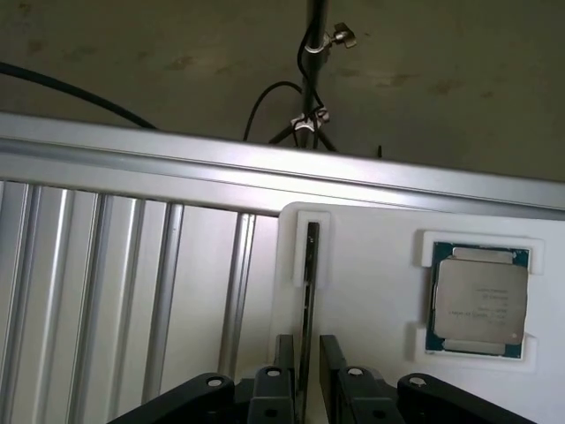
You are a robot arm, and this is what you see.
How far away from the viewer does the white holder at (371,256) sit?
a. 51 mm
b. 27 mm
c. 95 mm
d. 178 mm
d.
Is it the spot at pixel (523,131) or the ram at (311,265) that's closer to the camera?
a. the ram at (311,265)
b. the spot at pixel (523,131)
a.
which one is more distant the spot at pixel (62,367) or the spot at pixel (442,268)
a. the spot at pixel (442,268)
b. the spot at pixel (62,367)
b.
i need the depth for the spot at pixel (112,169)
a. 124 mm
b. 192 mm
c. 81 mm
b.
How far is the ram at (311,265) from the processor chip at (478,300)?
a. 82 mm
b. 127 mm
a.
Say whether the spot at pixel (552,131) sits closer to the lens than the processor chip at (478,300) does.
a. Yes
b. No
b.
